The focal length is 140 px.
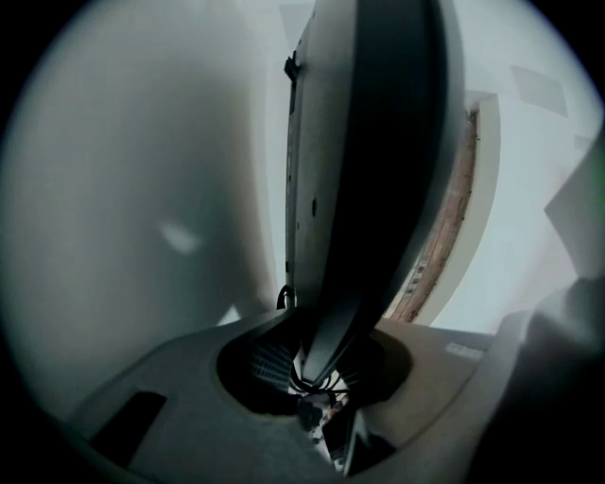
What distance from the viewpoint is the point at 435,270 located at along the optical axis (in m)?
0.510

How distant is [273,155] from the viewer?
8.18 inches

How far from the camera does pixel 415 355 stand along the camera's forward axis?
0.128 feet

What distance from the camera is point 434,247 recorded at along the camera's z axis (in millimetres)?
479

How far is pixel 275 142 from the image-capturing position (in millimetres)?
202

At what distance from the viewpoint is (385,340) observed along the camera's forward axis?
0.050 m
